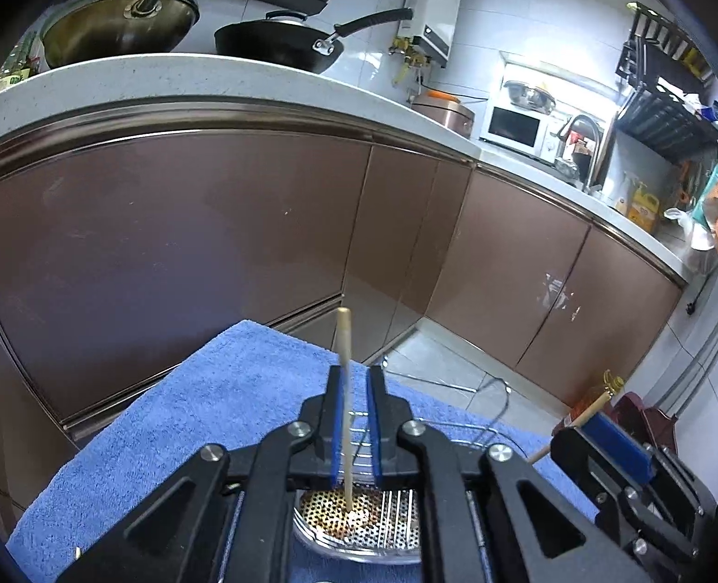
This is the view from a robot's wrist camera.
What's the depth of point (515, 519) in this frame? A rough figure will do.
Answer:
0.04 m
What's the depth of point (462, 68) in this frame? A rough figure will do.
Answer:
1.13 m
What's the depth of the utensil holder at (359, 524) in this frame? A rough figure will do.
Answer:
0.18 m
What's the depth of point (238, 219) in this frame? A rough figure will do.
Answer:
0.31 m
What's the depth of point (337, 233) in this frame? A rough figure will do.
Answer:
0.48 m
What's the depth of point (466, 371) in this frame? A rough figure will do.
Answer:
1.06 m
